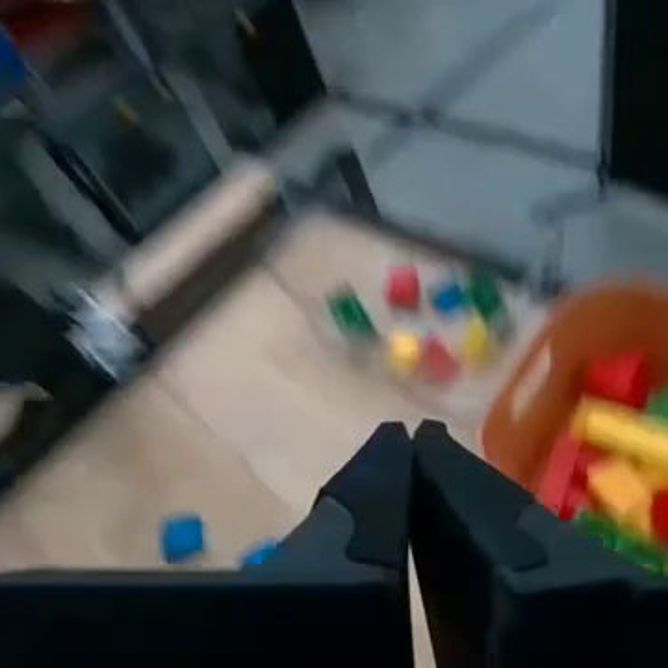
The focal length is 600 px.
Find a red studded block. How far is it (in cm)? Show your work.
Pixel: (616, 372)
Edges: (585, 379), (648, 379)
Size in the image = 648 − 585 = 63 px
Real size ≈ 4.7 cm
Distance from the camera = focal length × real size ÷ size in the image = 600 × 4.7 ÷ 63 = 44.8 cm
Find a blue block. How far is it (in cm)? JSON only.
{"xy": [184, 540], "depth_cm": 51.6}
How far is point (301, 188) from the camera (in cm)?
78.7
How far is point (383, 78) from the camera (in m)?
2.63
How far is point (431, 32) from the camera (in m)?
2.75
